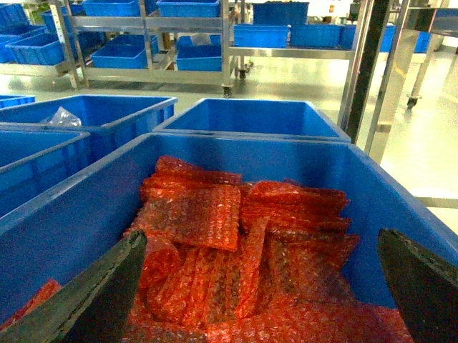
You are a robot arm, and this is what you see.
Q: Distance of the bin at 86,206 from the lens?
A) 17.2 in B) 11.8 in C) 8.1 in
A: B) 11.8 in
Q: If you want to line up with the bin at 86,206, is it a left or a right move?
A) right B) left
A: B) left
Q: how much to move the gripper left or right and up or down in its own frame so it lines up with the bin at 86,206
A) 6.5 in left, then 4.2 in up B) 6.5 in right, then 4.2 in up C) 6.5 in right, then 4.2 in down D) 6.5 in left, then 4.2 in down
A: D) 6.5 in left, then 4.2 in down
